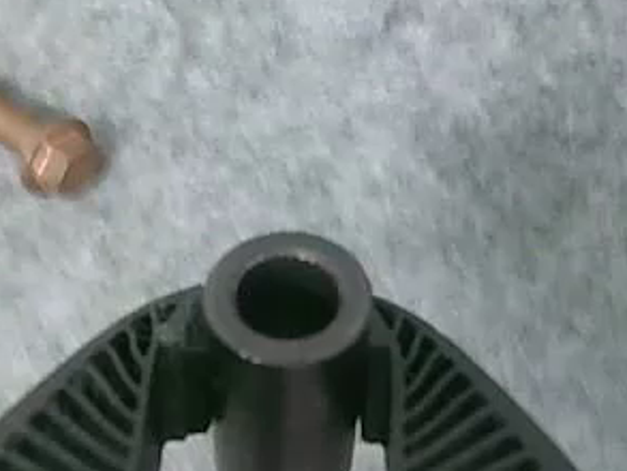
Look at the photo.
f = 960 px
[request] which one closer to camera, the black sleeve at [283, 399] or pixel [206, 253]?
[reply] the black sleeve at [283, 399]
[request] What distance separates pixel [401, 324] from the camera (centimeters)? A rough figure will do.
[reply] 12 cm
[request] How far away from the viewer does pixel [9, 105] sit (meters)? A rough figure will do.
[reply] 0.24 m
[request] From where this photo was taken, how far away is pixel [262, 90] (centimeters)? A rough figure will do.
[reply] 23 cm
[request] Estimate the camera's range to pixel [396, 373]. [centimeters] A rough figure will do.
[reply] 11 cm
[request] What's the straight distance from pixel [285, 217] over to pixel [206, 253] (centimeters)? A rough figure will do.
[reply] 2 cm
